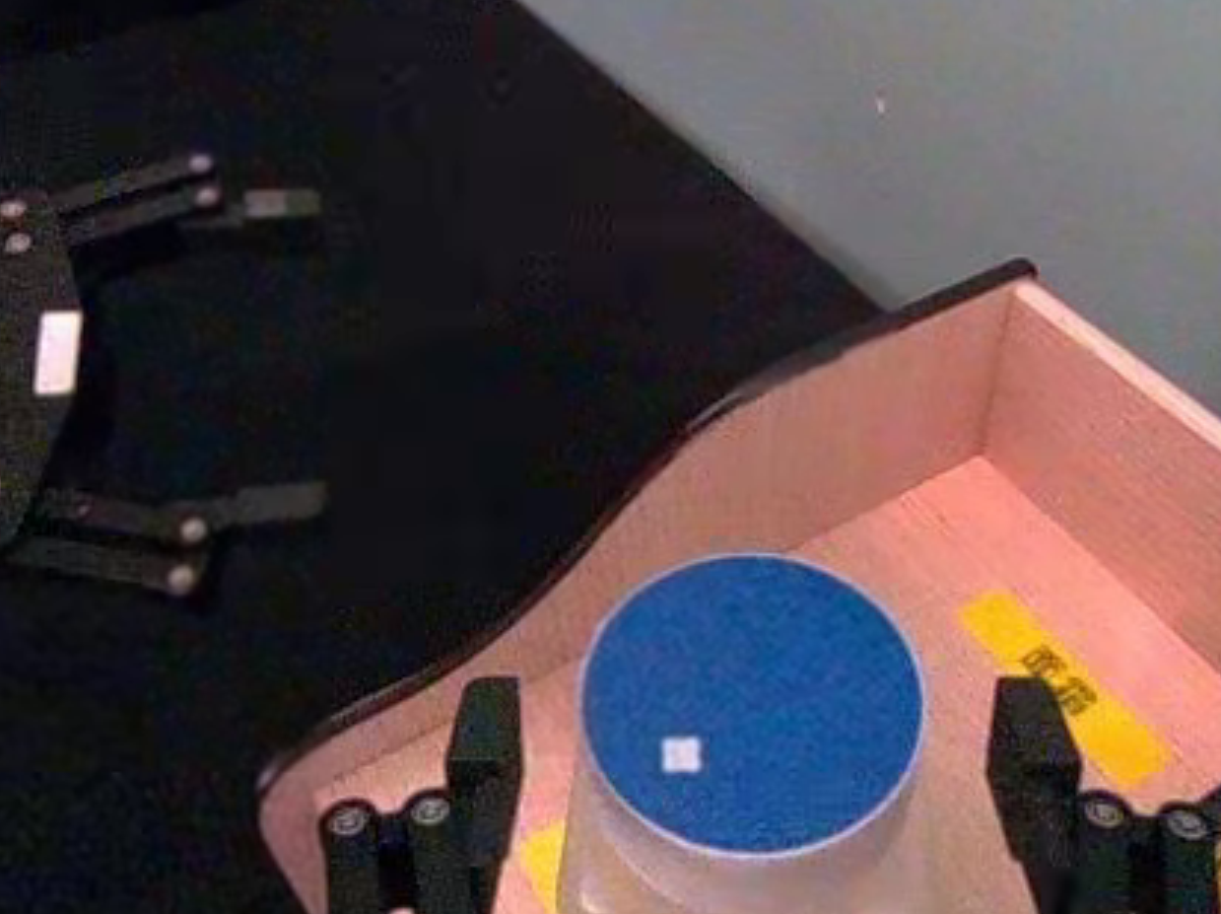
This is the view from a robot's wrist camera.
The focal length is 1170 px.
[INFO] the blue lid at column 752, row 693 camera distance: 17 cm
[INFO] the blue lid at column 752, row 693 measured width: 5 cm
